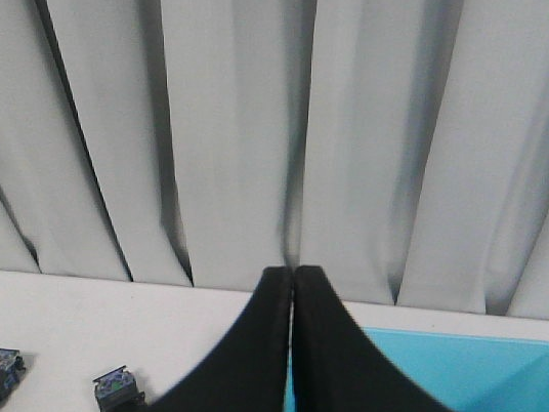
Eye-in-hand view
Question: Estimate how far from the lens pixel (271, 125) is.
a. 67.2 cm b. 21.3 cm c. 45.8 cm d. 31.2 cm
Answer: c

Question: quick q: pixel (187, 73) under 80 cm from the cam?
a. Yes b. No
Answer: a

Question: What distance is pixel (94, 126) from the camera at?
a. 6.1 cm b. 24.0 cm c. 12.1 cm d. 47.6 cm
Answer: d

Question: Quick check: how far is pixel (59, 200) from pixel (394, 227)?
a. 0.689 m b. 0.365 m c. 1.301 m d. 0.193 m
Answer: b

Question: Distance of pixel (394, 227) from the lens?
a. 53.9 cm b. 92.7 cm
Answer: a

